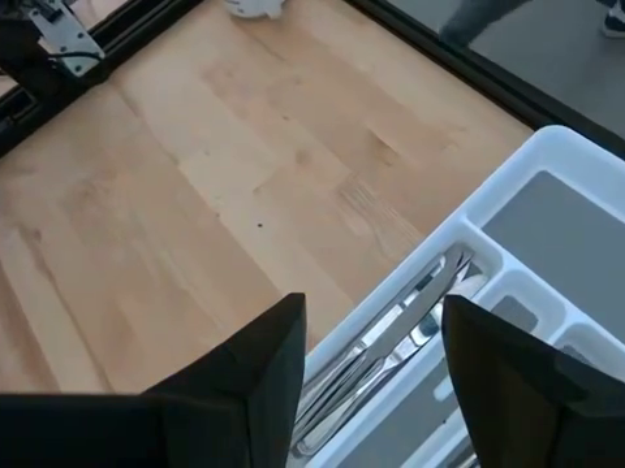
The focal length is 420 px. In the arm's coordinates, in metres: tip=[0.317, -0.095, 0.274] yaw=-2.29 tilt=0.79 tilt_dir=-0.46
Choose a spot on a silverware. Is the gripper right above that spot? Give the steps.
Silverware: pixel (365, 365)
Where the gripper would land: (429, 380)
Gap right in the image ≈ -0.053 m
Gap up in the image ≈ 0.012 m
Image right, in the arm's axes = (cos(yaw), sin(yaw)) = (cos(-2.29), sin(-2.29)) = (-0.659, -0.752)
Image up, in the arm's axes = (-sin(yaw), cos(yaw)) = (0.752, -0.659)
Move = gap right × image right + gap up × image up = -0.053 × (-0.659, -0.752) + 0.012 × (0.752, -0.659) = (0.044, 0.032) m
Target = tip + move = (0.317, -0.095) + (0.044, 0.032) = (0.361, -0.063) m
Length of the move = √(0.044² + 0.032²) = 0.054 m
Lined up (within 0.02 m)? 0.054 ≥ 0.02, so no
